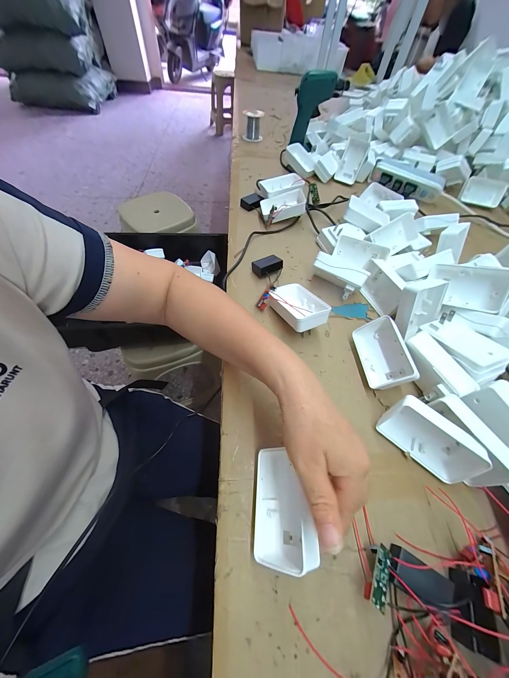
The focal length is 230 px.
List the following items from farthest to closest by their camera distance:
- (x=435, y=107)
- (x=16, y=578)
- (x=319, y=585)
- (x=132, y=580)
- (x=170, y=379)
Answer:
(x=170, y=379)
(x=435, y=107)
(x=132, y=580)
(x=16, y=578)
(x=319, y=585)

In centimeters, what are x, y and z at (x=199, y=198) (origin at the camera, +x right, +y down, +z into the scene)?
(-49.6, -127.0, 212.5)

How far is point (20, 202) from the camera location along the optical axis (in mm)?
165

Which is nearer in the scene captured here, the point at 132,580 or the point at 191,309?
the point at 191,309

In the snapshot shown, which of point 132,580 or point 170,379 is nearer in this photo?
point 132,580

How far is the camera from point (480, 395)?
282 mm

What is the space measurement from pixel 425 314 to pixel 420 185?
42.4cm

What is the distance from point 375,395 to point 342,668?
24.3 centimetres

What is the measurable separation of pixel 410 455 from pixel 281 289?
0.906 ft

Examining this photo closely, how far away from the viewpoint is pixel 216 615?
0.20m

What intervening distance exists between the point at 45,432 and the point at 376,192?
70.1cm

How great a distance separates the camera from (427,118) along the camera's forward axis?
61.9cm

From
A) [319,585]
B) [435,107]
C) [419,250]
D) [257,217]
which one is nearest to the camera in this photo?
[319,585]

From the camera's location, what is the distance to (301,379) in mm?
200

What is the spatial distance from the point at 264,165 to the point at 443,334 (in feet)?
2.16

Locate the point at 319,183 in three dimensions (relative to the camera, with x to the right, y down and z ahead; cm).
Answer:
(17.4, -41.6, 62.9)

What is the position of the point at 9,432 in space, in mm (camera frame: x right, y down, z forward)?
(-192, 73, 184)

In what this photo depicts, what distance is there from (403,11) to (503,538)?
219.2cm

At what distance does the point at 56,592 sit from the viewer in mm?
275

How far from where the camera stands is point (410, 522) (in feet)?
0.79

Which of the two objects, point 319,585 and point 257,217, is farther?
point 257,217

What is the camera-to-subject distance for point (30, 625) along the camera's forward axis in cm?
26.1

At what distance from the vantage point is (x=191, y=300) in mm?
258
